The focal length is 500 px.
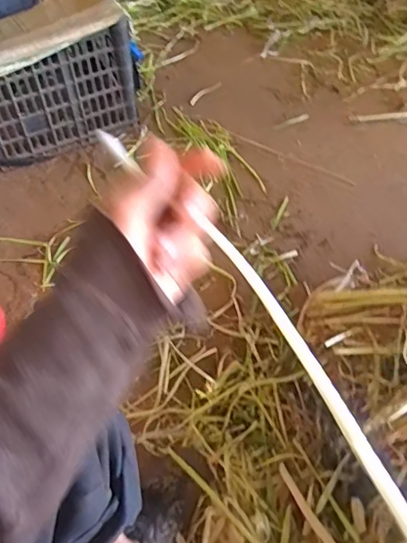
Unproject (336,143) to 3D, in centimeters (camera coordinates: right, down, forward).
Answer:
(30.6, -30.1, 119.5)

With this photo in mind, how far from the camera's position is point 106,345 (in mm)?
290

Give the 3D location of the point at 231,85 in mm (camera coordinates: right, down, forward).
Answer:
(73, -505, 1346)

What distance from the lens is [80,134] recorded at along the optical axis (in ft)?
3.806

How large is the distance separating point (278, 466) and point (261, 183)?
1.999 ft

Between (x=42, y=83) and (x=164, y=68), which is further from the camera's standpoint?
(x=164, y=68)

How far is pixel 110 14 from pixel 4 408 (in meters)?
0.954

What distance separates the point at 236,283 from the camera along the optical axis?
98.1 cm

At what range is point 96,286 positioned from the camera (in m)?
0.273

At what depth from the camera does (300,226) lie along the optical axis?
106.4 centimetres

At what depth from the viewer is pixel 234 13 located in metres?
1.526

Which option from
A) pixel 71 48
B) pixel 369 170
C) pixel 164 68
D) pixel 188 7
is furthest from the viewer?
pixel 188 7

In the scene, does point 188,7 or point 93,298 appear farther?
point 188,7

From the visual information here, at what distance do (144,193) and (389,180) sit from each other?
3.085ft

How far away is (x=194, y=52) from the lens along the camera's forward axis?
1441 mm

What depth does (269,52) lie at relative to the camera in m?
1.418

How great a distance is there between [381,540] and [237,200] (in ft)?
2.154

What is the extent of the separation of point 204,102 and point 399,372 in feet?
2.918

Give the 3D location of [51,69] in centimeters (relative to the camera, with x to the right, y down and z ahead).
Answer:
(-32.2, -42.9, 100.7)

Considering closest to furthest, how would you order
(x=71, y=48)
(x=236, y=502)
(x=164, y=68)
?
(x=236, y=502), (x=71, y=48), (x=164, y=68)

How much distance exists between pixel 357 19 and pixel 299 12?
16.6cm

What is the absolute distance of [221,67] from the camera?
1398 millimetres

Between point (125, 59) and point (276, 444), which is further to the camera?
point (125, 59)
